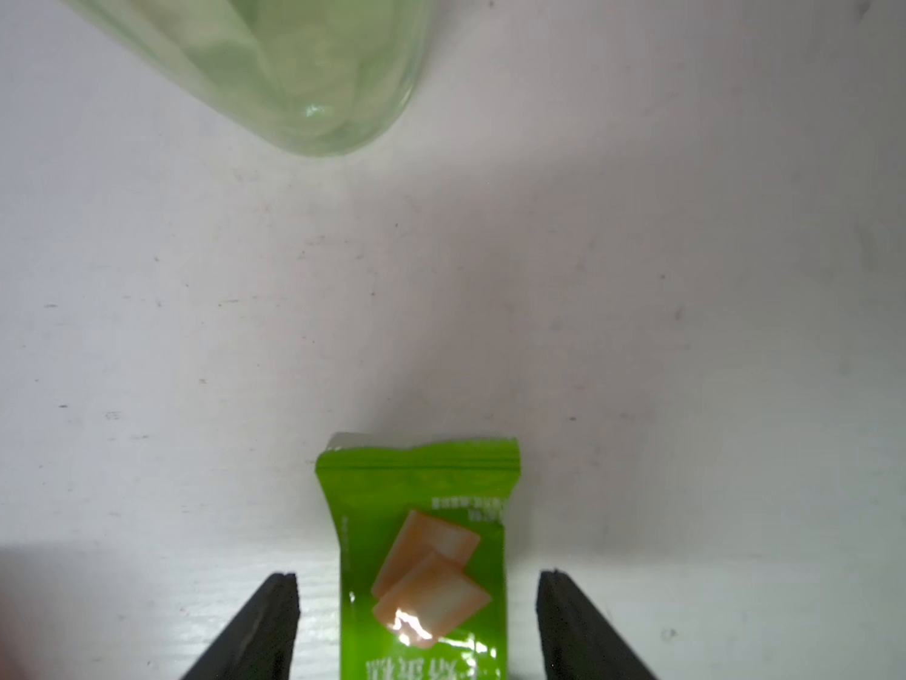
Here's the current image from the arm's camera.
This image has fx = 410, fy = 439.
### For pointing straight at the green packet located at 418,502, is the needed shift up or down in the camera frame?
up

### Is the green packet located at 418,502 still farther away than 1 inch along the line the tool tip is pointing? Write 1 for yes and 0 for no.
0

